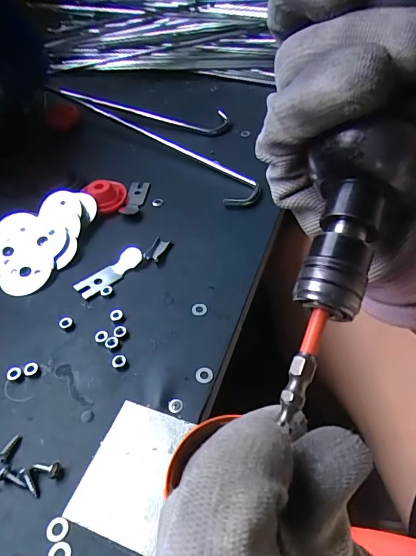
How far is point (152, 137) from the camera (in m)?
0.482
